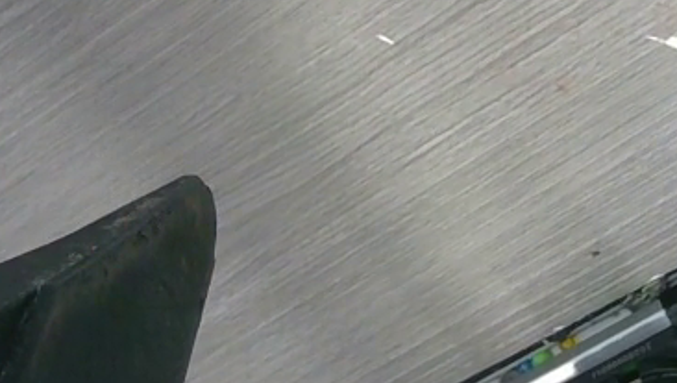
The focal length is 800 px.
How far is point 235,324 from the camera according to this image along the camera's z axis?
1.325 ft

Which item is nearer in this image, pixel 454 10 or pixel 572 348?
pixel 454 10

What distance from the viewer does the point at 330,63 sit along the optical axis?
331mm

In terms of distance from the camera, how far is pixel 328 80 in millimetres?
335

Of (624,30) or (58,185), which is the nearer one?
(624,30)

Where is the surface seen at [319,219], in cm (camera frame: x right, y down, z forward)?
(-0.7, 1.2, 37.0)

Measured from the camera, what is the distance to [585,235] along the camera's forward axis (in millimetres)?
359

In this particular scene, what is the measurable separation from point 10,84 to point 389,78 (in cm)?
15.8

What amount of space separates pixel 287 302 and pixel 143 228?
0.276 meters

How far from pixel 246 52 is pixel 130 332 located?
8.98 inches

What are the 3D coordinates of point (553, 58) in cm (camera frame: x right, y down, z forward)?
(8.9, -5.5, 31.8)

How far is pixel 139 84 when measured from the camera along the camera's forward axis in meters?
0.346

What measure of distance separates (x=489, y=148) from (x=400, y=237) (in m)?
0.060

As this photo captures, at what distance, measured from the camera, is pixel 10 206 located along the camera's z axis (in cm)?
38.3

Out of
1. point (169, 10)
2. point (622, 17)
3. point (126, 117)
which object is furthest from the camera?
point (126, 117)

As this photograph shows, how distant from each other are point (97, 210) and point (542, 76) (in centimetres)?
20.6

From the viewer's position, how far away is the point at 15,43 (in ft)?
1.126

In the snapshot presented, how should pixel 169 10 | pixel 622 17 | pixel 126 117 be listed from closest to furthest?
pixel 622 17, pixel 169 10, pixel 126 117

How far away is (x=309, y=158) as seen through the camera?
35.4cm

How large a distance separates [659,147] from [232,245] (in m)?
0.197

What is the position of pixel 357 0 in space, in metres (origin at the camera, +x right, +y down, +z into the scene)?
(0.008, -0.076, 0.316)

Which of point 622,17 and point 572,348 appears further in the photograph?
point 572,348

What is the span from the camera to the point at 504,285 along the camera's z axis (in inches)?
14.87
